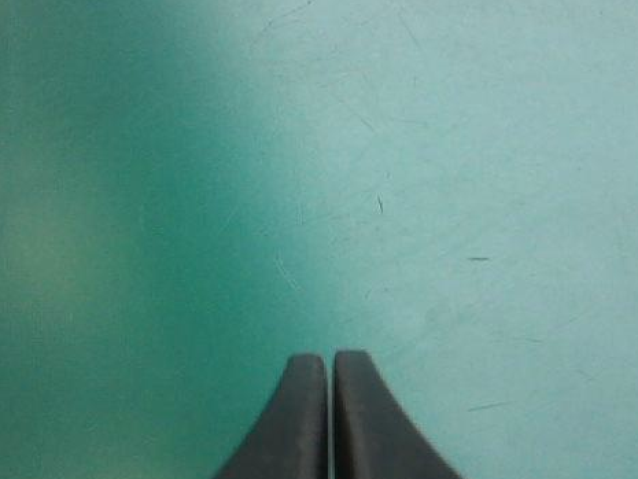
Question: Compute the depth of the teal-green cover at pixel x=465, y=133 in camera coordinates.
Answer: 12.1 in

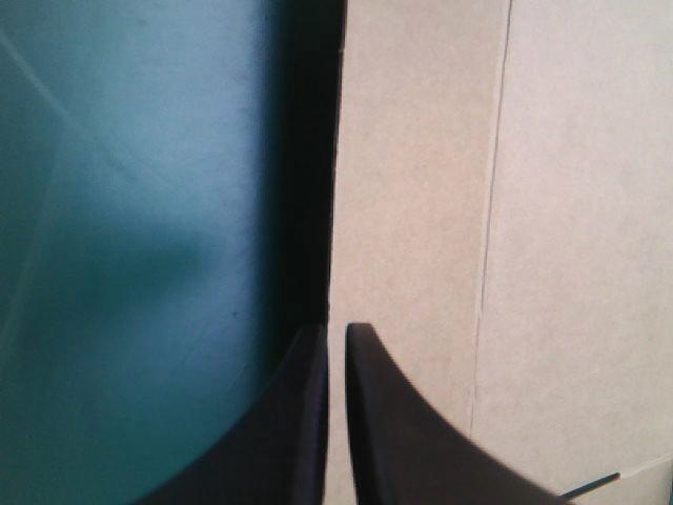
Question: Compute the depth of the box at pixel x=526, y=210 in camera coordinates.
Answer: 9.4 in

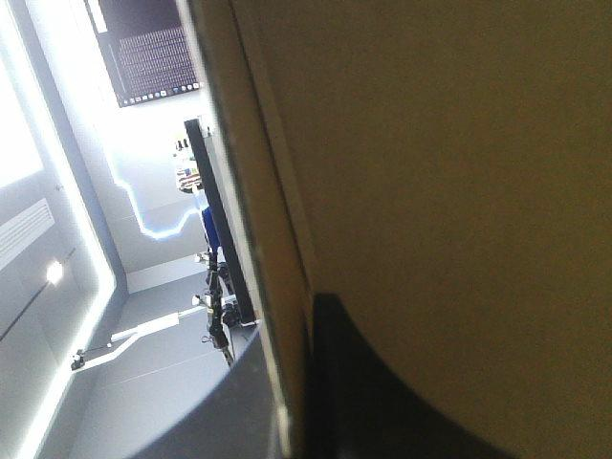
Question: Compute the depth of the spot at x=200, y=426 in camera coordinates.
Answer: 2.6 in

